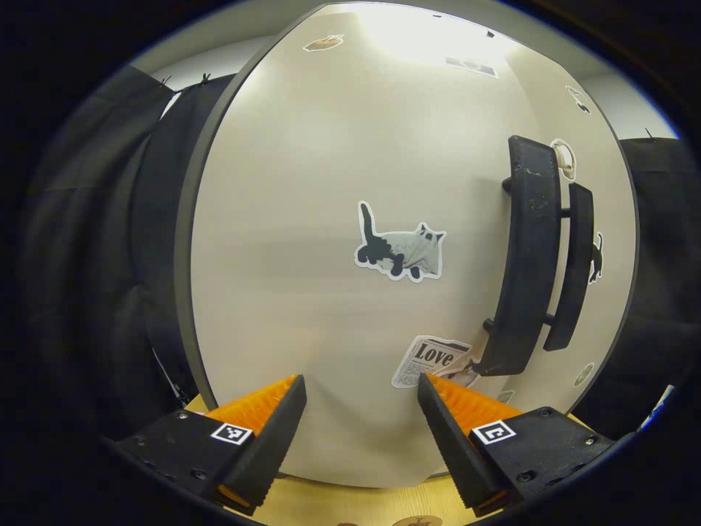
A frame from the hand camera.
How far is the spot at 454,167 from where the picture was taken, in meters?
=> Approx. 0.134 meters.
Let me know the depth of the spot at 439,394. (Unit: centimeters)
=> Approx. 11.0 centimeters.
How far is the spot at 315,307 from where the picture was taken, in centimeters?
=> Approx. 15.3 centimeters.
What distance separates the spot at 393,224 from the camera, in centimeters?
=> Approx. 14.2 centimeters.
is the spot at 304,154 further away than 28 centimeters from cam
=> No.
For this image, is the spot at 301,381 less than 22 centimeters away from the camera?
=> Yes.
